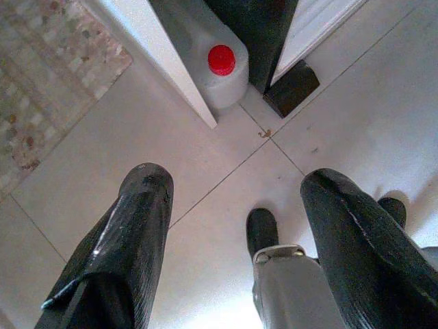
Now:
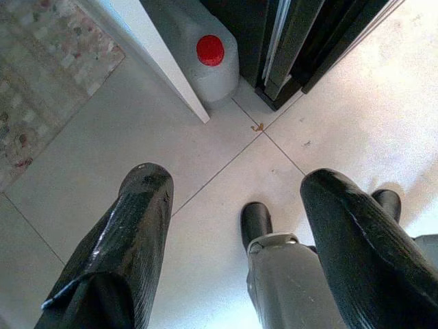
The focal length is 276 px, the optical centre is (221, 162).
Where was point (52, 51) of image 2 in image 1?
[60, 54]
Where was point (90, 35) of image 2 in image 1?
[98, 39]
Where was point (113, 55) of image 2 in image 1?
[121, 58]
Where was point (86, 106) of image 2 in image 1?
[93, 109]
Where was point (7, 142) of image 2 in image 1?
[14, 145]
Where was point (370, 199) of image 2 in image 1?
on the gripper
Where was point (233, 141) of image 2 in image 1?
[239, 147]
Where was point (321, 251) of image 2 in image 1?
on the gripper
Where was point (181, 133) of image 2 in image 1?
[188, 138]
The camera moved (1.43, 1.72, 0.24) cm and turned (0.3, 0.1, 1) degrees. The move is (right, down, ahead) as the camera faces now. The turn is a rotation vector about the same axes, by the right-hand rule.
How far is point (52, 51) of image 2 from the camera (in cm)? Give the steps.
Match in image 1: (60, 54)
Lens distortion: small
Without the rotation = (60, 54) rotated by (-0.3, -0.1, -1) degrees = (58, 58)
Parallax in y = 58 - 51 = 7 px, too small to triangulate
Depth ~ 71.3 cm
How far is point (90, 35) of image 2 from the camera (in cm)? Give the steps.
Match in image 1: (98, 39)
Lens distortion: small
Without the rotation = (98, 39) rotated by (-0.3, -0.1, -1) degrees = (96, 43)
Parallax in y = 43 - 35 = 8 px, too small to triangulate
Depth ~ 70.0 cm
